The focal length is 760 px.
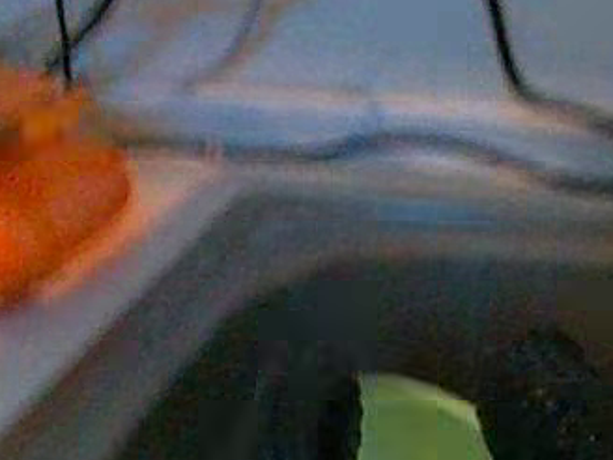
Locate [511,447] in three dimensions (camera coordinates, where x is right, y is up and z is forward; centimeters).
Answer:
(2.3, -2.5, 8.3)

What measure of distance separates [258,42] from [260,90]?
0.028 metres

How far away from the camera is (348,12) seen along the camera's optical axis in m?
0.437

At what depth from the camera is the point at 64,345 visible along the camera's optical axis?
276mm

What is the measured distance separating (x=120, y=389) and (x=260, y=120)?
244mm

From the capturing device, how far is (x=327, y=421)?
7.9 centimetres

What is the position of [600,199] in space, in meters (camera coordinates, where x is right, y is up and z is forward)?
(0.157, 0.017, 0.393)

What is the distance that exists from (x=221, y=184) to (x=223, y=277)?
0.101 meters

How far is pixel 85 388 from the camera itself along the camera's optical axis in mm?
253

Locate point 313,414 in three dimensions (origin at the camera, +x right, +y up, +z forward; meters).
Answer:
(0.001, -0.020, 0.080)

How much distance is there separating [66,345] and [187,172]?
0.175 metres

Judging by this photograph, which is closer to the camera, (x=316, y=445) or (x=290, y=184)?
(x=316, y=445)

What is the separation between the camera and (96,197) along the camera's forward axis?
0.357 metres

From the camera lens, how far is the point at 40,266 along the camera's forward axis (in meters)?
0.311

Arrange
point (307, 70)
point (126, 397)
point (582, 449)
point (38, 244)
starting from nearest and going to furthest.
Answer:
point (582, 449)
point (126, 397)
point (38, 244)
point (307, 70)

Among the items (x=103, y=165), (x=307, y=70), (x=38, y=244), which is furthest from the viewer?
(x=307, y=70)

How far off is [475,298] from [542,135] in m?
0.113

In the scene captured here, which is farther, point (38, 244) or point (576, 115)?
point (576, 115)

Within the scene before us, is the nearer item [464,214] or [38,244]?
[38,244]

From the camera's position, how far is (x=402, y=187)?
411 millimetres

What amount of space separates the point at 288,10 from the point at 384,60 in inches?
2.40

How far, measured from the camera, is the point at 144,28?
46.8cm

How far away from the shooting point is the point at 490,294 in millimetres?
362
